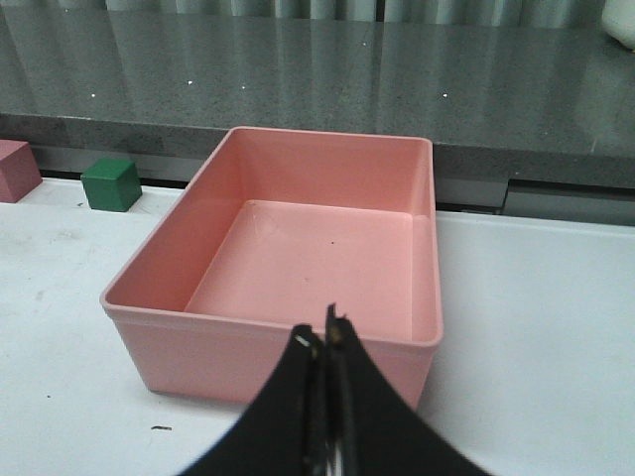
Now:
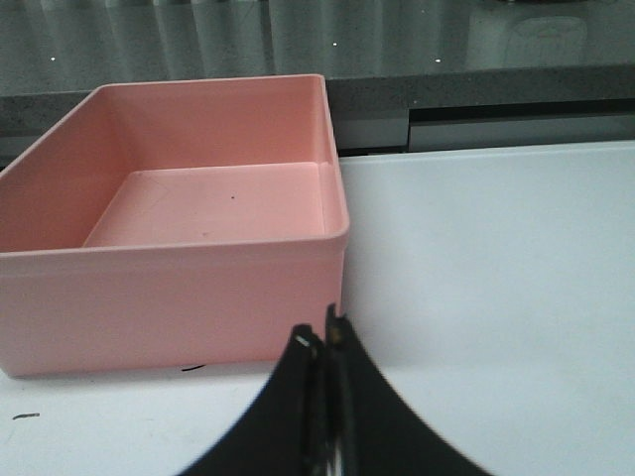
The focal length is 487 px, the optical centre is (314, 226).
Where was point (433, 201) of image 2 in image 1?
[519, 277]
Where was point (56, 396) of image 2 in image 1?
[183, 414]
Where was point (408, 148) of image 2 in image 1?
[502, 210]
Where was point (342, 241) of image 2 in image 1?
[433, 350]
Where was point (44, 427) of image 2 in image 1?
[174, 441]
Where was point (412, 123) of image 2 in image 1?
[510, 188]
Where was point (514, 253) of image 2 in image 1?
[591, 350]
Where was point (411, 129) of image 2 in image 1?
[508, 194]
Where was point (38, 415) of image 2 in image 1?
[170, 429]
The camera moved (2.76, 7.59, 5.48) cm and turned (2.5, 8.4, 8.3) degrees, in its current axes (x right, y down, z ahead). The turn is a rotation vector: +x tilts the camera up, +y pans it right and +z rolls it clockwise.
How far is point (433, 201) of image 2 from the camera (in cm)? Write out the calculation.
Same point in image 1: (519, 277)
Lens distortion: small
Without the rotation = (519, 277) rotated by (-2.5, -8.4, -8.3) degrees = (447, 272)
Parallax in y = 272 - 201 = 71 px
Pixels from centre = 272 - 226 = 46 px
Depth = (focal length * move down - pixels from centre * move ahead) / parallax = (487 * 7.59 - 46 * 5.48) / 71 = (3696.33 - 252.08) / 71 = 3444.25 / 71 = 48.5 cm
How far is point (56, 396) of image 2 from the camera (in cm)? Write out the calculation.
Same point in image 1: (183, 414)
Lens distortion: small
Without the rotation = (183, 414) rotated by (-2.5, -8.4, -8.3) degrees = (132, 472)
Parallax in x = 132 - 56 = 76 px
Pixels from centre = 132 - 314 = -182 px
Depth = (focal length * move right - pixels from centre * move ahead) / parallax = (487 * 2.76 - (-182) * 5.48) / 76 = (1344.12 - (-997.36)) / 76 = 2341.48 / 76 = 30.8 cm
